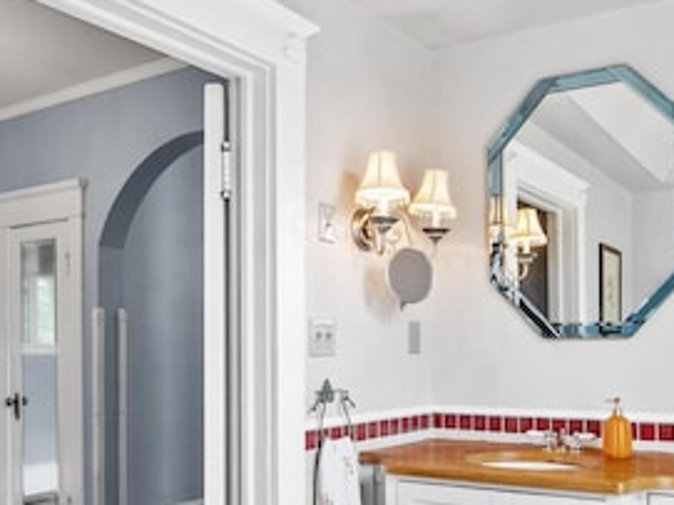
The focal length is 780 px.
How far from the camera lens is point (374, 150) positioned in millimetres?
2693

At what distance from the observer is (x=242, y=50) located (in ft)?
7.36

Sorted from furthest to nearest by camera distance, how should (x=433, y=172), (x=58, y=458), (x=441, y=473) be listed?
(x=58, y=458) > (x=433, y=172) > (x=441, y=473)

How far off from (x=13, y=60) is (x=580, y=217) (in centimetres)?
288

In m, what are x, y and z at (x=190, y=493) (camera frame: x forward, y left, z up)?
(4.85, 0.87, -1.48)

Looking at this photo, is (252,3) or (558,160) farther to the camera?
(558,160)

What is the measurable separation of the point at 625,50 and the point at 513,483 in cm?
147

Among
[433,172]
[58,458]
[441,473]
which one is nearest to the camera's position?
[441,473]

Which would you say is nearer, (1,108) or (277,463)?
(277,463)

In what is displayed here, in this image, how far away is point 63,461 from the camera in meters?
4.48

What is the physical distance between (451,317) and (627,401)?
72 centimetres

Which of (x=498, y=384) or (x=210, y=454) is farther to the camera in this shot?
(x=498, y=384)

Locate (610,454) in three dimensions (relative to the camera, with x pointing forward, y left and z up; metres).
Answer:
(2.24, -0.83, -0.61)

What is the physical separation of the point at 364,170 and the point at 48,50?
2.03m

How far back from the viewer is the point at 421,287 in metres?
2.67

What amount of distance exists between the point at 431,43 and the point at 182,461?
3.02m

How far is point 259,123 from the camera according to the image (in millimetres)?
2319

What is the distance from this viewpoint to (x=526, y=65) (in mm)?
2764

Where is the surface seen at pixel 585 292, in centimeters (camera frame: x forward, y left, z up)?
(251, -82, -13)

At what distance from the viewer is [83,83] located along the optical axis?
451 cm

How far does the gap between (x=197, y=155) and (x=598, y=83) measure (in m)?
2.65

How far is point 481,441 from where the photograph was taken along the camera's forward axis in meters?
2.67

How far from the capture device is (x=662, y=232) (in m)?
2.36
